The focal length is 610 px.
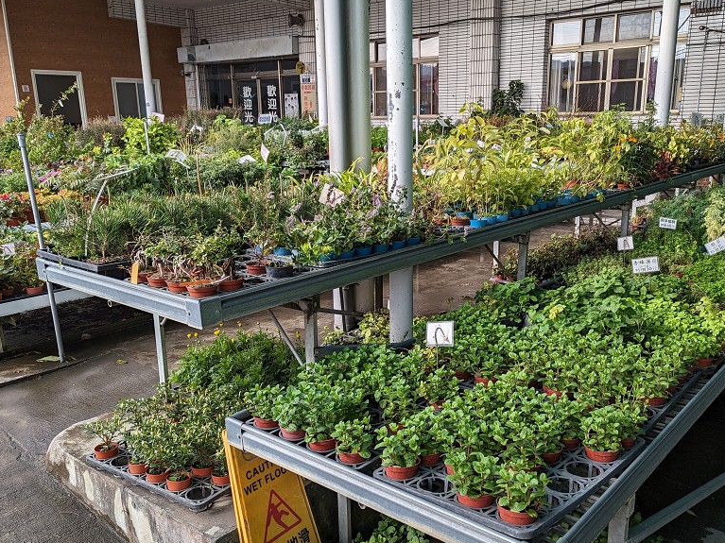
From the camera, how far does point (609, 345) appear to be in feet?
9.27

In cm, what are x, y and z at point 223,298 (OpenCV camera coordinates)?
(-62, 12, 274)

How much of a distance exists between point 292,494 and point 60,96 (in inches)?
645

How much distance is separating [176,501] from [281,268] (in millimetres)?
1212

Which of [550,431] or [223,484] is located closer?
[550,431]

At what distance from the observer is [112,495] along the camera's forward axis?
314cm

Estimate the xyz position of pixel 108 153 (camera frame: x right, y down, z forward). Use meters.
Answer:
(-3.67, -1.70, 8.98)

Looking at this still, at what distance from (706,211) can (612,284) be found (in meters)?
2.27

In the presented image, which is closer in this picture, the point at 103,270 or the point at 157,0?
the point at 103,270

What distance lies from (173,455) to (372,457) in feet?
4.21

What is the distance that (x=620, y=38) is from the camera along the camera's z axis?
12.0 metres

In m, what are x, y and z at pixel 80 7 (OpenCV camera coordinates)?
(-7.24, -6.80, 16.10)

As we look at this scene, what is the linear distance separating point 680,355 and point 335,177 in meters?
2.50

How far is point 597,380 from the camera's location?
8.00 feet

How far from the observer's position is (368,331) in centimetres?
410

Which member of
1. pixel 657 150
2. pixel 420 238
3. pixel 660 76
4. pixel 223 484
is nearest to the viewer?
pixel 223 484

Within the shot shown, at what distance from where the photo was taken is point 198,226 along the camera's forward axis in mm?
3845

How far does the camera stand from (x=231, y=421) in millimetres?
2508

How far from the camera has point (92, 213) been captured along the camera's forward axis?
3.74 metres

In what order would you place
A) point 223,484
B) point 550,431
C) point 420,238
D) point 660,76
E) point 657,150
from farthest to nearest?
point 660,76 > point 657,150 > point 420,238 > point 223,484 > point 550,431

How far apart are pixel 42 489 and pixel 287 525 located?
5.80 ft

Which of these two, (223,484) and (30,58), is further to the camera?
(30,58)

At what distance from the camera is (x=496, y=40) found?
1320 cm
